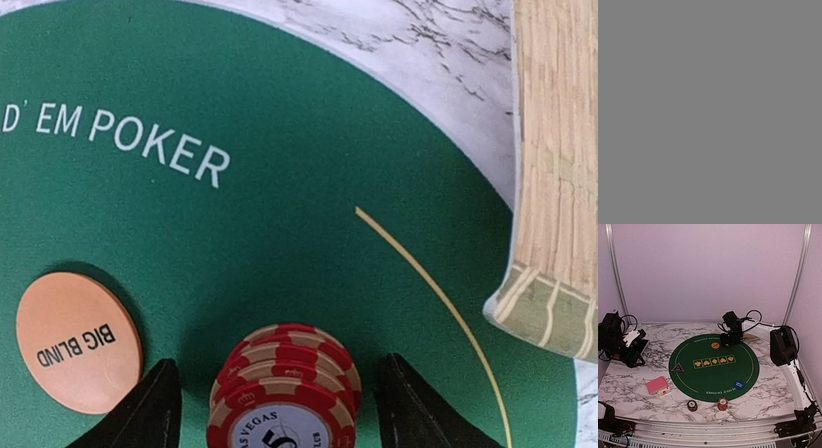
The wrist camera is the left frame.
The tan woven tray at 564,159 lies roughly 4 inches from the fingertips.
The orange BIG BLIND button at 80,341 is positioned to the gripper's left.
